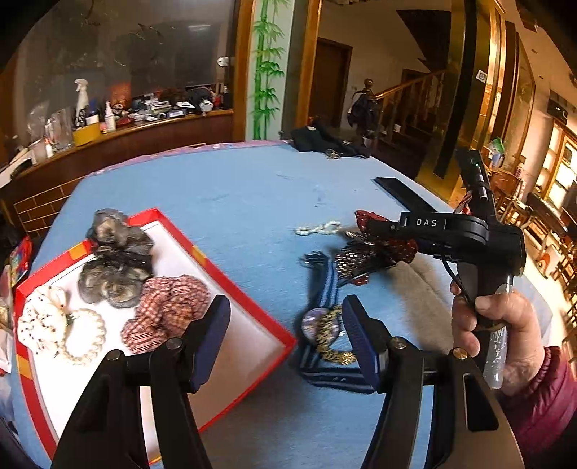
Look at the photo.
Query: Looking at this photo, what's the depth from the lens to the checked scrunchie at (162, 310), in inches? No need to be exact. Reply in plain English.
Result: The estimated depth of the checked scrunchie at (162, 310) from the camera is 6 in.
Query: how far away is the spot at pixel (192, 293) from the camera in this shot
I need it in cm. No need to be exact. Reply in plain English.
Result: The spot at pixel (192, 293) lies at roughly 18 cm from the camera.
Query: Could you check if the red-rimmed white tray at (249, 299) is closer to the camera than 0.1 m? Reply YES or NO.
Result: NO
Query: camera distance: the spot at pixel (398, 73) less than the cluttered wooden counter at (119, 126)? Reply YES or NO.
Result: NO
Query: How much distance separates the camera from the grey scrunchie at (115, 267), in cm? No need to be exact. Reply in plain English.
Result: Seen from the camera, the grey scrunchie at (115, 267) lies at a depth of 17 cm.
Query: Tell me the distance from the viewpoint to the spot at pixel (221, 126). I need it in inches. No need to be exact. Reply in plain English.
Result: The spot at pixel (221, 126) appears at a camera distance of 27 in.
